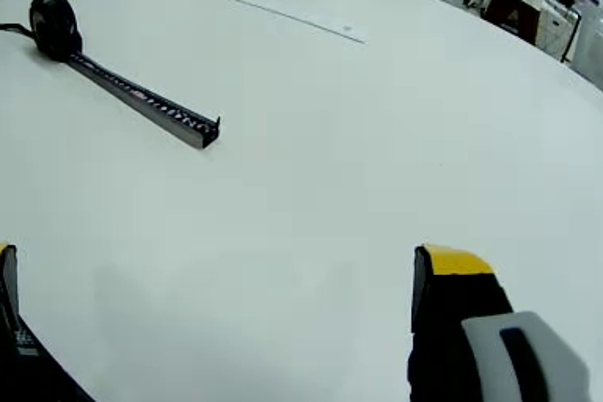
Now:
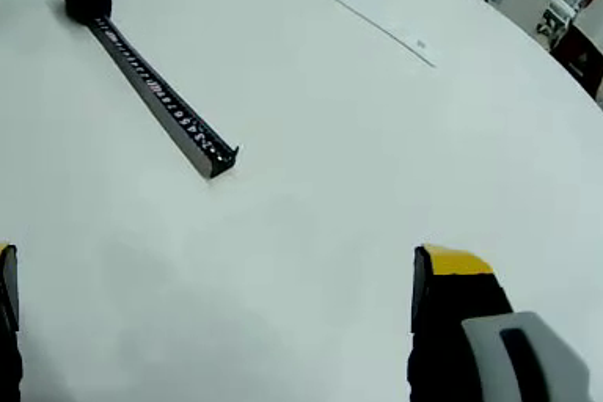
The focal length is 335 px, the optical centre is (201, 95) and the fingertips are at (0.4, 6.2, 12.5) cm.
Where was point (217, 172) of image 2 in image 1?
[207, 142]
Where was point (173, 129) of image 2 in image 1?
[161, 120]
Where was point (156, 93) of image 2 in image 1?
[140, 98]
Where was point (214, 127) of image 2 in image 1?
[195, 111]
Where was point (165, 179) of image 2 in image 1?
[160, 156]
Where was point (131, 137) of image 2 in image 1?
[127, 133]
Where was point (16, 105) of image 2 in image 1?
[17, 129]
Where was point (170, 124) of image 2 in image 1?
[158, 118]
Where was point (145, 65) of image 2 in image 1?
[124, 80]
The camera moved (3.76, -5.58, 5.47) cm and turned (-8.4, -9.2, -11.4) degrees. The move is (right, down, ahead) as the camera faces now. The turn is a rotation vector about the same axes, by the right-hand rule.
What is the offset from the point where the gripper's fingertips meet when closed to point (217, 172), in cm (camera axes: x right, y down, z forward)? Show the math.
In image 1: (207, 142)
Lens distortion: small
Corrected for the turn = (207, 142) rotated by (8.4, 9.2, 11.4) degrees = (256, 99)
Disparity in y = 99 − 172 = -73 px
Pixels from centre = 99 − 95 = 4 px
Depth = (focal length × move down − pixels from centre × move ahead) ÷ disparity = (335 × (-5.58) − 4 × 5.47) ÷ (-73) = (-1869.3 − 21.88) ÷ (-73) = -1891.18 ÷ (-73) = 25.9 cm
Right of the camera ≈ 1.3 cm
Down from the camera ≈ 6.1 cm
Offset = (right, down, depth) − fingertips = (1.3, 6.1, 25.9) − (0.4, 6.2, 12.5) = (0.9, -0.1, 13.4) cm
Would closing now pinch that exact spot? no
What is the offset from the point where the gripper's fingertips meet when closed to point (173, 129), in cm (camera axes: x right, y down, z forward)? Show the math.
In image 1: (161, 120)
Lens distortion: small
Corrected for the turn = (161, 120) rotated by (8.4, 9.2, 11.4) degrees = (215, 68)
Disparity in y = 68 − 129 = -61 px
Pixels from centre = 68 − 95 = -27 px
Depth = (focal length × move down − pixels from centre × move ahead) ÷ disparity = (335 × (-5.58) − (-27) × 5.47) ÷ (-61) = (-1869.3 − (-147.69)) ÷ (-61) = -1721.61 ÷ (-61) = 28.2 cm
Right of the camera = (x − centre x) × depth ÷ focal length = (173 − 201) × 28.2 ÷ 335 = -2.4 cm
Down from the camera = (y − centre y) × depth ÷ focal length = (129 − 95) × 28.2 ÷ 335 = 2.9 cm
Offset = (right, down, depth) − fingertips = (-2.4, 2.9, 28.2) − (0.4, 6.2, 12.5) = (-2.8, -3.3, 15.7) cm
Would closing now pinch that exact spot? no
